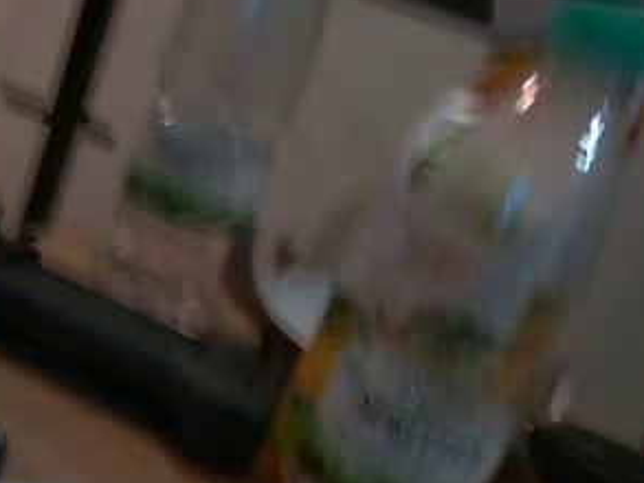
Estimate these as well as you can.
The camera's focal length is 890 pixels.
Would you say the surface at x=132, y=268 is behind the bottle near x=447, y=383, depth-wise, from the camera's view? Answer yes or no.
Answer: yes
Would you say the surface at x=157, y=227 is behind the surface at x=124, y=365, depth-wise, from the camera's view? Answer yes or no.
Answer: yes
Would you say the surface at x=97, y=444 is behind the surface at x=256, y=165, depth-wise, from the camera's view? Answer yes or no.
Answer: no
